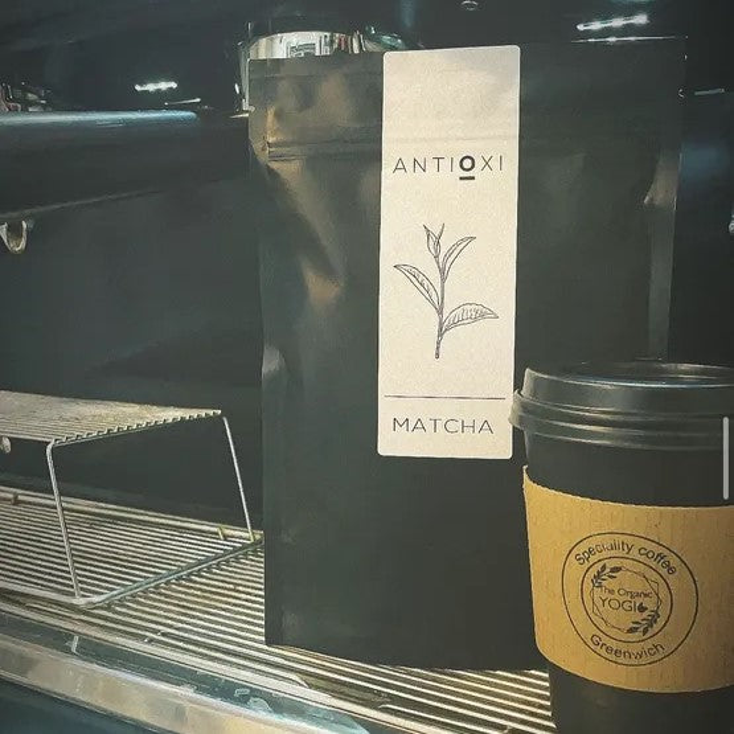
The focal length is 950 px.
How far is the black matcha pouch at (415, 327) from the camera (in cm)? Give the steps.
Edge pixels: (470, 47), (470, 669)
Actual size ≈ 39.6 cm
Size in the image = 669 - 47 = 622 px
Distance = focal length × actual size / size in the image = 950 × 39.6 / 622 = 60.5 cm
